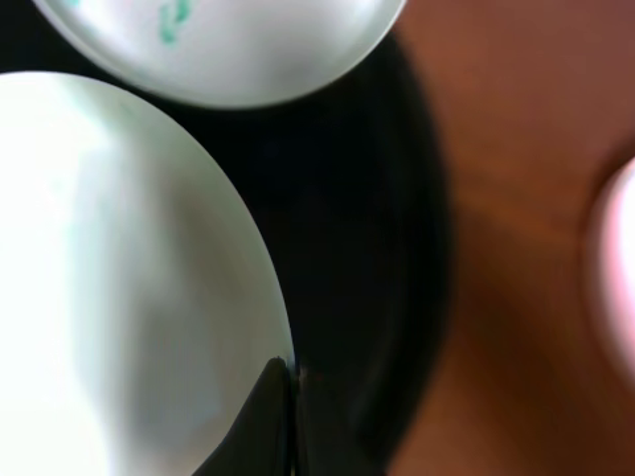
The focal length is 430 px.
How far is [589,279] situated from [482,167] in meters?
0.097

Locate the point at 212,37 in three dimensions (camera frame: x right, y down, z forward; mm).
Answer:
(-52, -99, 207)

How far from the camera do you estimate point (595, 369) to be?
0.860ft

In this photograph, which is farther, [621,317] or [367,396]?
[621,317]

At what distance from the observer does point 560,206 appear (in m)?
0.274

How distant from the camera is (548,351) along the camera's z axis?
25.2cm

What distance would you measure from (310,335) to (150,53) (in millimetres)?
153

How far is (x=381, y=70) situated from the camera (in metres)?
0.238

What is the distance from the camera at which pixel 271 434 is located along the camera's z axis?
67 millimetres

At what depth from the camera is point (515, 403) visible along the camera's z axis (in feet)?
0.783

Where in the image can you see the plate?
[52,265]

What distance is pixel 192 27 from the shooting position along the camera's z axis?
0.670 feet

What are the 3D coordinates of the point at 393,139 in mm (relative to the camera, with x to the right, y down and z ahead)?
(40, -53, 235)

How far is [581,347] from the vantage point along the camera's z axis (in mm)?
261

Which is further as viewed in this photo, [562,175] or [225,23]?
[562,175]

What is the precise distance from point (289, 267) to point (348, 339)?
4.5 centimetres

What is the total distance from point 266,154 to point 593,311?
217 millimetres
